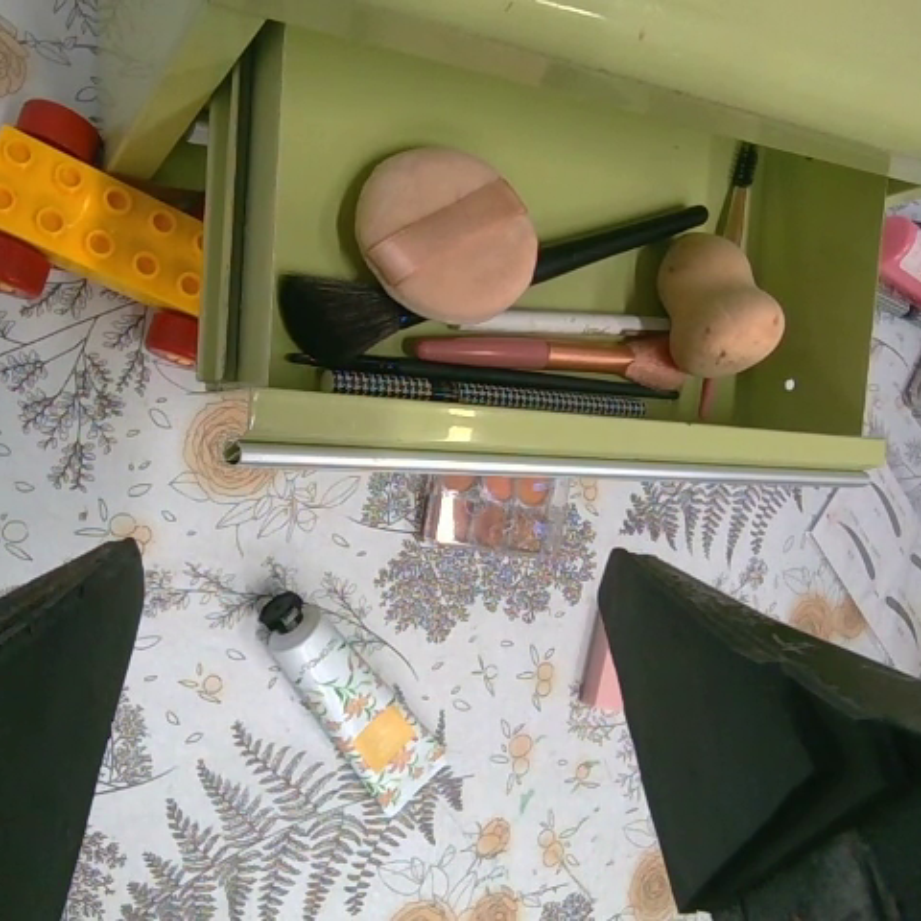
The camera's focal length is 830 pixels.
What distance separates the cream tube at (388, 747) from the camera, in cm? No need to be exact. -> 35
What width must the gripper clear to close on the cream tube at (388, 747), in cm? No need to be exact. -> 3
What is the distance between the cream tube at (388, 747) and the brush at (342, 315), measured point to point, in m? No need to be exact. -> 0.19
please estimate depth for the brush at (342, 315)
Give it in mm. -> 245
